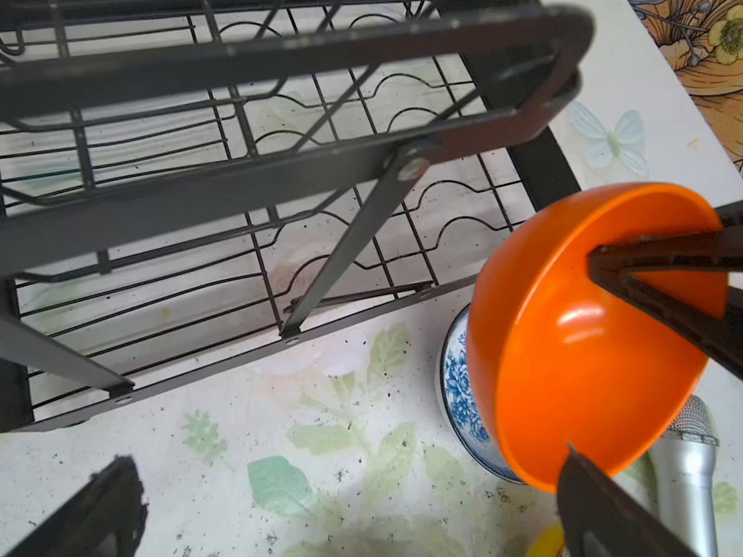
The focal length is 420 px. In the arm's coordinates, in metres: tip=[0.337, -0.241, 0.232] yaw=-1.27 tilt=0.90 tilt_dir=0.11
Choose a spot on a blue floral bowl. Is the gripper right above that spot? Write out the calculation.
Blue floral bowl: at (461, 410)
Going straight down, the gripper lands at: (271, 454)
Gap right in the image ≈ 0.136 m
Gap up in the image ≈ 0.026 m
Image right, in the arm's axes = (cos(yaw), sin(yaw)) = (cos(-1.27), sin(-1.27)) = (0.296, -0.955)
Image up, in the arm's axes = (-sin(yaw), cos(yaw)) = (0.955, 0.296)
Move = gap right × image right + gap up × image up = 0.136 × (0.296, -0.955) + 0.026 × (0.955, 0.296) = (0.065, -0.122) m
New position = tip + move = (0.337, -0.241) + (0.065, -0.122) = (0.402, -0.363) m
Distance to move = √(0.065² + (-0.122)²) = 0.138 m
Lined up (within 0.02 m)? 0.138 ≥ 0.02, so no
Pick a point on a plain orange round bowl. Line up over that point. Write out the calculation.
Plain orange round bowl: at (583, 376)
Going straight down, the gripper lands at: (271, 454)
Gap right in the image ≈ 0.137 m
Gap up in the image ≈ 0.035 m
Image right, in the arm's axes = (cos(yaw), sin(yaw)) = (cos(-1.27), sin(-1.27)) = (0.296, -0.955)
Image up, in the arm's axes = (-sin(yaw), cos(yaw)) = (0.955, 0.296)
Move = gap right × image right + gap up × image up = 0.137 × (0.296, -0.955) + 0.035 × (0.955, 0.296) = (0.074, -0.120) m
New position = tip + move = (0.337, -0.241) + (0.074, -0.120) = (0.411, -0.361) m
Distance to move = √(0.074² + (-0.120)²) = 0.141 m
Lined up before the move (within 0.02 m)? 0.141 ≥ 0.02, so no
